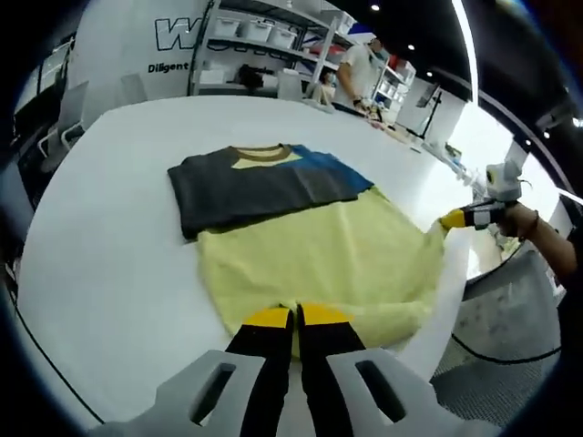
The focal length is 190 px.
Please identify which of the dark grey sleeve @ x=237, y=187 and the person @ x=360, y=68 is nearest the camera. Answer in a sentence. Of the dark grey sleeve @ x=237, y=187 and the person @ x=360, y=68, the camera is closer to the dark grey sleeve.
camera to the surface at x=327, y=107 longer than camera to the blue sleeve @ x=323, y=168? Yes or no? yes
Check which of the surface at x=413, y=77 and the surface at x=184, y=303 is farther from the camera. Answer in a sentence. In this photo, of the surface at x=413, y=77 and the surface at x=184, y=303, the more distant one is the surface at x=413, y=77.
distance from camera to the surface at x=315, y=81? Round it. Answer in a sentence. The depth of the surface at x=315, y=81 is 212 cm.
